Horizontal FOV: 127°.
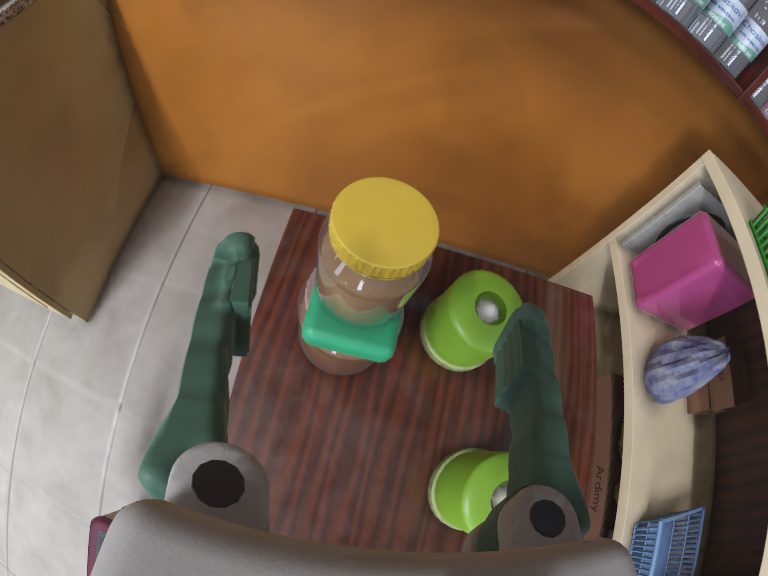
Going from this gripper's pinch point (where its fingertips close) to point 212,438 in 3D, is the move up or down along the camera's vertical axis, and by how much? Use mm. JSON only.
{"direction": "down", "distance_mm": 25}

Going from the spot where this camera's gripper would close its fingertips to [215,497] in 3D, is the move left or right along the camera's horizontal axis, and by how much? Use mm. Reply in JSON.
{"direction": "left", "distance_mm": 28}

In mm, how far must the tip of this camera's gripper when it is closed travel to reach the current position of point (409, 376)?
381

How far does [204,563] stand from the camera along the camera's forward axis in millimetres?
28

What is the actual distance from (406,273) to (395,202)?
0.052 m

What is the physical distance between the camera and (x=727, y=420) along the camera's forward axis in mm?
566

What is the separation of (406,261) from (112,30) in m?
0.998

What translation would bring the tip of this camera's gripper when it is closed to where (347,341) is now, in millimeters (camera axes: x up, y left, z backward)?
(-44, 34, -172)

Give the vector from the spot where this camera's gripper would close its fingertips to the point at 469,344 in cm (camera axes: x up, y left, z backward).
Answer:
(-6.6, -10.5, -28.1)

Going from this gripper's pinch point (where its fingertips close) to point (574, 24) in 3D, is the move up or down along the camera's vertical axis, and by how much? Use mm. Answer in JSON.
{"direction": "up", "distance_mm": 496}

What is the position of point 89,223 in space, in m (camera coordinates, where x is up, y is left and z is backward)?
(0.184, 0.842, -0.731)

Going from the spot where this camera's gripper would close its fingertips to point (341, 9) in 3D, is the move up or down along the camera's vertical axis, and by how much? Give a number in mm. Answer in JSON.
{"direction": "up", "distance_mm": 546}

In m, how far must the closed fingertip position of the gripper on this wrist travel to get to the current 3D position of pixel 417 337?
0.395

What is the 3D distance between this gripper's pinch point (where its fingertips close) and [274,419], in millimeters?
371

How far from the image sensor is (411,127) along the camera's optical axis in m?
0.777

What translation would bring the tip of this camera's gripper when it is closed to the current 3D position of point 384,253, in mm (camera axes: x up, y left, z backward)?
(26, 1, -87)

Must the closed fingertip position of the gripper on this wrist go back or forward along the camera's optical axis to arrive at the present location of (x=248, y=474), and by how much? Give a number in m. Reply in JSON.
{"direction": "back", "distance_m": 0.085}

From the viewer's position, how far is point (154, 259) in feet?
3.098

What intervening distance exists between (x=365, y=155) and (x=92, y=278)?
907mm

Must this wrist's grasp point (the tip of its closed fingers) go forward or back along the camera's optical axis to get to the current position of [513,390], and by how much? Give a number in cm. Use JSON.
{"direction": "back", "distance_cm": 2.7}
